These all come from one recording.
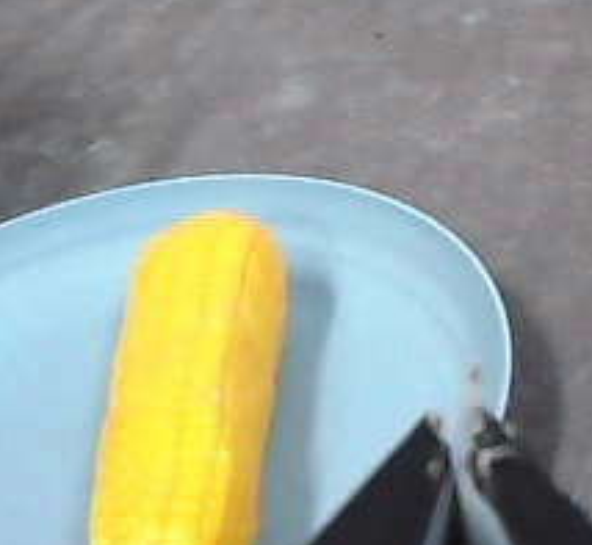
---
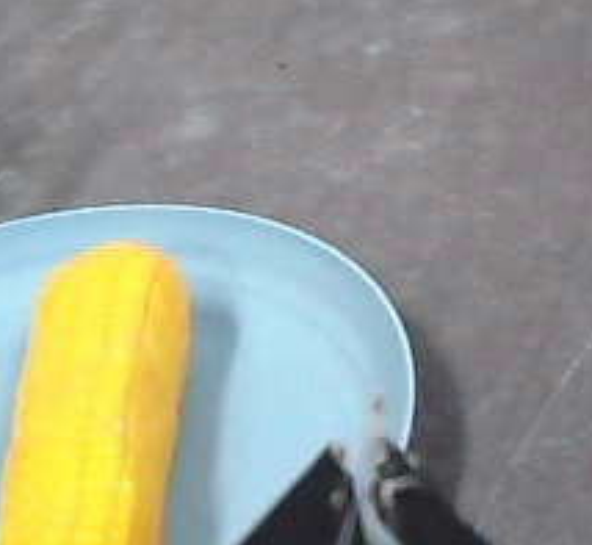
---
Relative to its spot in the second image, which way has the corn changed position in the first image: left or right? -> right
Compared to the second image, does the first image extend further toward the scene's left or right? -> left
